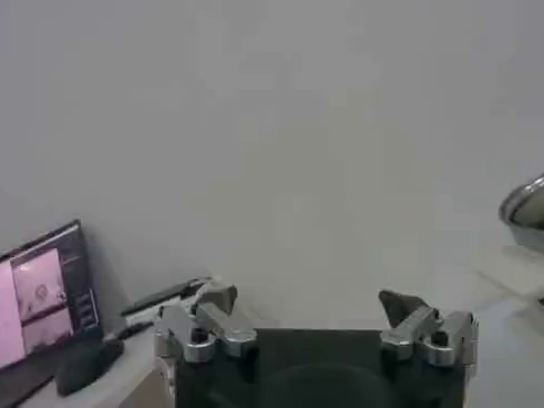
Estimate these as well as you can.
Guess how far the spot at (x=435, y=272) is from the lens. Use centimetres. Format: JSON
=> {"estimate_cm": 63.1}
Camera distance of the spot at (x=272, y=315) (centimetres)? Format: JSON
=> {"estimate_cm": 73.2}
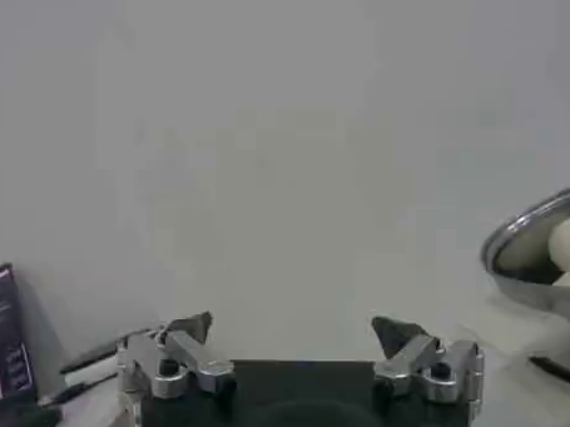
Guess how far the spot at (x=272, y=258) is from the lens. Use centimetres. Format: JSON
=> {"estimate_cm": 68.7}
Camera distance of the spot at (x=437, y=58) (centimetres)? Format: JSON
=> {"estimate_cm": 60.4}
